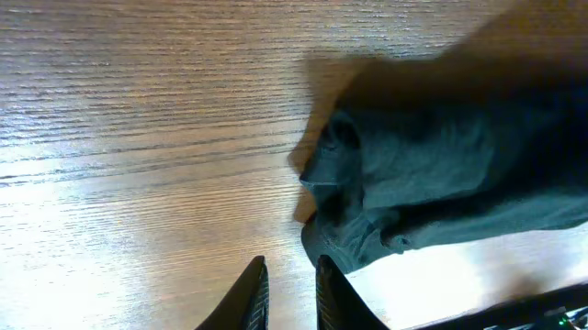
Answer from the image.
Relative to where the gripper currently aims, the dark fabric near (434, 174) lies 62 mm right and 11 mm up.
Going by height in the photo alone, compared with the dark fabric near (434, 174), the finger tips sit lower.
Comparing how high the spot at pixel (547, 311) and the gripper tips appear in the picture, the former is lower.
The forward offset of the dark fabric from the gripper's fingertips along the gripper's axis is 45 mm.
